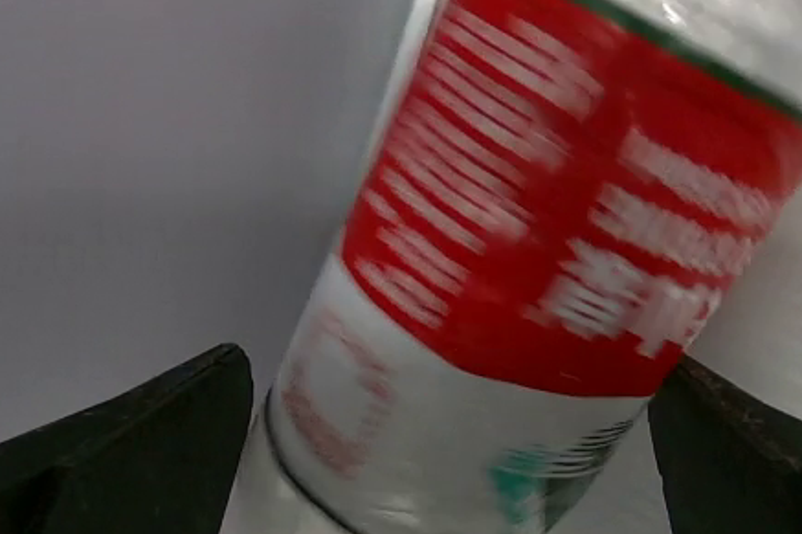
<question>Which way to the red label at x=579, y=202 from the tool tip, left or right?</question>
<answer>Hmm, right.</answer>
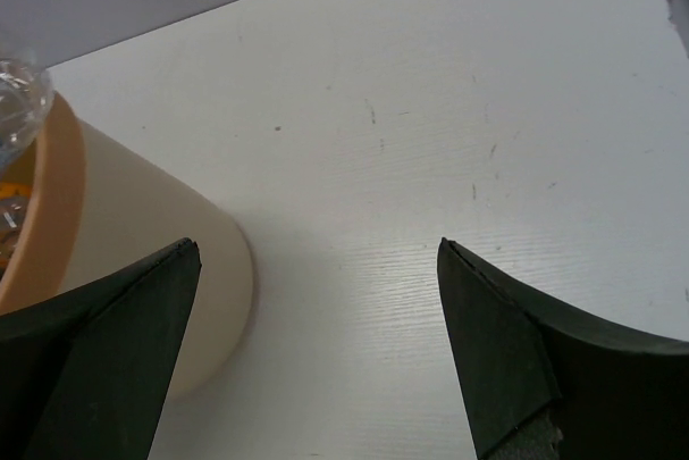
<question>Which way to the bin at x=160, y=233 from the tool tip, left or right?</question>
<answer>Hmm, left.</answer>
